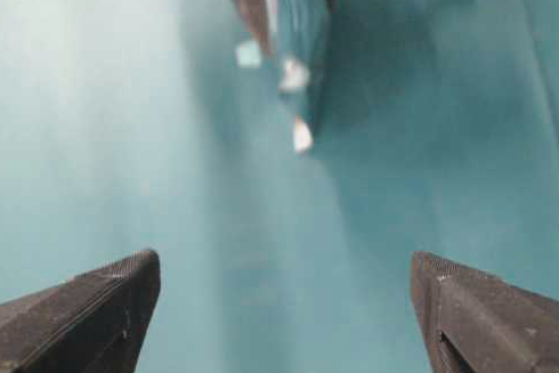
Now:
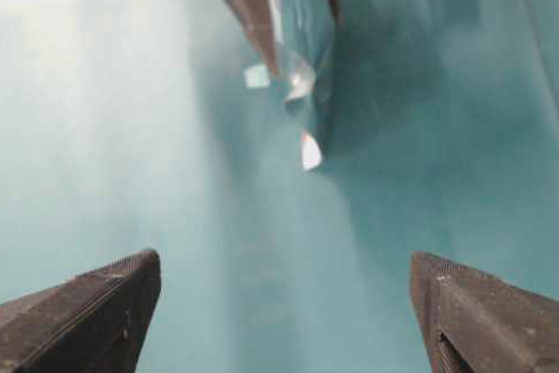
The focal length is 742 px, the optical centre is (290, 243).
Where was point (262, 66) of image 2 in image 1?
[255, 46]
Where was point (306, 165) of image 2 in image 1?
[297, 148]
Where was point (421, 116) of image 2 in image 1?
[413, 100]
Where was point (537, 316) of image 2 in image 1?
on the gripper
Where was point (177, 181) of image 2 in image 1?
[168, 162]
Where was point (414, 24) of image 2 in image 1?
[408, 3]
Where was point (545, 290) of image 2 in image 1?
[529, 276]
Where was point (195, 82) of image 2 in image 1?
[186, 59]
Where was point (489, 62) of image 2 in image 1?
[483, 44]
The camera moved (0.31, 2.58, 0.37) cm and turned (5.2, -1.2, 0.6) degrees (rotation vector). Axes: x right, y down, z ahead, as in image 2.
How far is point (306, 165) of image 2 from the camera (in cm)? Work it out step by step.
In image 1: (297, 148)
Lens distortion: small
Without the rotation = (297, 148) rotated by (-5.2, 1.2, -0.6) degrees = (312, 216)
Parallax in y = 216 − 165 = 51 px
Pixels from centre = 216 − 243 = -27 px
Depth = (focal length × move down − pixels from centre × move ahead) / parallax = (742 × 2.58 − (-27) × 0.37) / 51 = (1914.36 − (-9.99)) / 51 = 1924.35 / 51 = 37.7 cm
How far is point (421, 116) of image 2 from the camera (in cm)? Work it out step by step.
In image 1: (413, 100)
Lens distortion: small
Without the rotation = (413, 100) rotated by (-5.2, 1.2, -0.6) degrees = (426, 167)
Parallax in y = 167 − 116 = 51 px
Pixels from centre = 167 − 243 = -76 px
Depth = (focal length × move down − pixels from centre × move ahead) / parallax = (742 × 2.58 − (-76) × 0.37) / 51 = (1914.36 − (-28.12)) / 51 = 1942.48 / 51 = 38.1 cm
